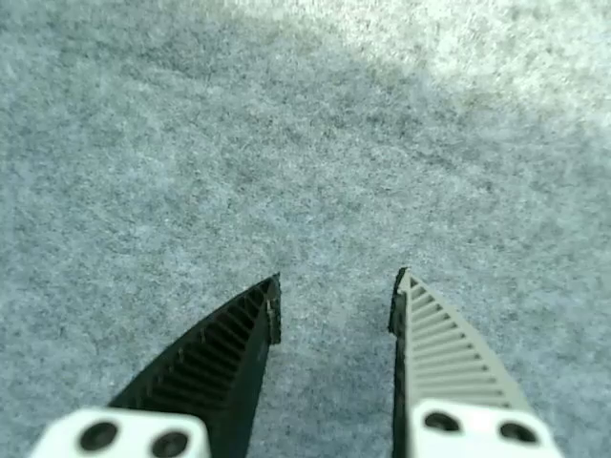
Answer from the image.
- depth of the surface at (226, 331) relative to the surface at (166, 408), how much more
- 23 mm
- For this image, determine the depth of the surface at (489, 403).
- 80 mm
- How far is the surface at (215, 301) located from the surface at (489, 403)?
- 89 mm
